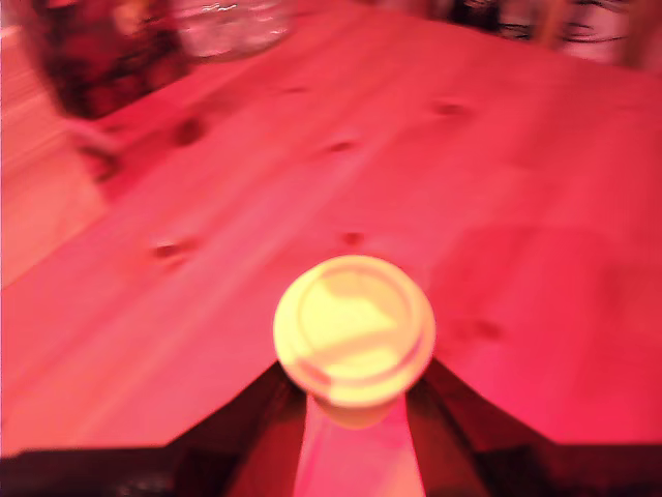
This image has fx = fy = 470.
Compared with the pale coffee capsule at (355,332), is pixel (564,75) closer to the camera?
no
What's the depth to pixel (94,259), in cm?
31.5 centimetres
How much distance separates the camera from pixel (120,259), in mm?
315 millimetres
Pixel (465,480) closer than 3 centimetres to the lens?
no
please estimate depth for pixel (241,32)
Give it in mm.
496 millimetres
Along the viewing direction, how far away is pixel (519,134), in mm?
392 millimetres
